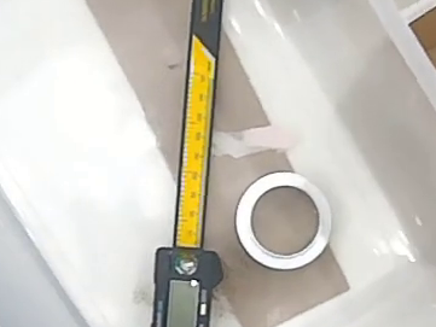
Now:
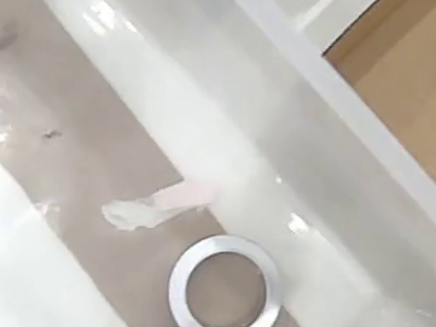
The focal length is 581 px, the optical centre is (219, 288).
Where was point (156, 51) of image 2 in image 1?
[271, 17]
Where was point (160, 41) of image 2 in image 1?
[276, 10]
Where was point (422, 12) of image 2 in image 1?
out of view
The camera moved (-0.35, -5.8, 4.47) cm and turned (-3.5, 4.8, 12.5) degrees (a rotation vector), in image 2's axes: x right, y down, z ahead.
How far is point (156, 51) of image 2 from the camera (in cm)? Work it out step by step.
Match in image 1: (271, 17)
Lens distortion: small
Corrected for the turn = (271, 17) rotated by (3.5, -4.8, -12.5) degrees = (158, -27)
Shift in y = -27 - 51 = -78 px
Pixels from centre = -27 - 288 = -315 px
Depth = (focal length * move down - pixels from centre * move ahead) / shift = (581 * (-5.8) - (-315) * 4.47) / (-78) = (-3369.8 - (-1408.05)) / (-78) = -1961.75 / (-78) = 25.2 cm
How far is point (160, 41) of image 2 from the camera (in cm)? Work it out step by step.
Match in image 1: (276, 10)
Lens distortion: too large to triangulate
Estimated depth ~ 24.2 cm
